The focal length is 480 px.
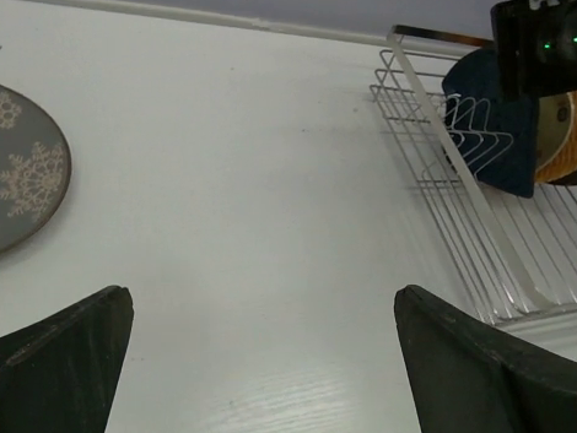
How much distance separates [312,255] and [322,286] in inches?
1.42

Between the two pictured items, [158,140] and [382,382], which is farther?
[158,140]

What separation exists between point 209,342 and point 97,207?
0.548 ft

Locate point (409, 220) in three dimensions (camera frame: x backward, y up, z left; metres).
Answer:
(-0.589, -0.005, -0.147)

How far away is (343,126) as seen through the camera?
2.121ft

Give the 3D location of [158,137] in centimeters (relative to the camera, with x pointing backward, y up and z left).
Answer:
(-52.6, 8.5, 14.1)

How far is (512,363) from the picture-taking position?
8.2 centimetres

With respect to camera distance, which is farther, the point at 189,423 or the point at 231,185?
the point at 231,185

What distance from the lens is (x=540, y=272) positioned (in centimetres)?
62.1

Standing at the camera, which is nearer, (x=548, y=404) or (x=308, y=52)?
(x=548, y=404)

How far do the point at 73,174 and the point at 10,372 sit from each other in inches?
16.42

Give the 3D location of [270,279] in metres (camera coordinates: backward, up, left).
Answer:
(-0.473, -0.062, 0.018)

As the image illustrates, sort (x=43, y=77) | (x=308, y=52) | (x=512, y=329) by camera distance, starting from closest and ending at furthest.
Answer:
(x=43, y=77), (x=512, y=329), (x=308, y=52)

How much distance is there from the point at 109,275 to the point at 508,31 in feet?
1.46

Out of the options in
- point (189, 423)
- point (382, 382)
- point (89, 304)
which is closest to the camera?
point (89, 304)

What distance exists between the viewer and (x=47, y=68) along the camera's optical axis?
1.733ft

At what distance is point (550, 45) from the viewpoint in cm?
44.3

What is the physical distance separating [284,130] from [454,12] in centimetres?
45.6

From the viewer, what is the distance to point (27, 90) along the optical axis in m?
0.50

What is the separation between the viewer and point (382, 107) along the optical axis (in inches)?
27.61

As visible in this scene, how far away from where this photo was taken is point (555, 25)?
1.407 feet

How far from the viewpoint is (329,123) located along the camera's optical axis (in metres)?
0.64

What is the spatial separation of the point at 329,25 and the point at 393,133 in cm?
24.4
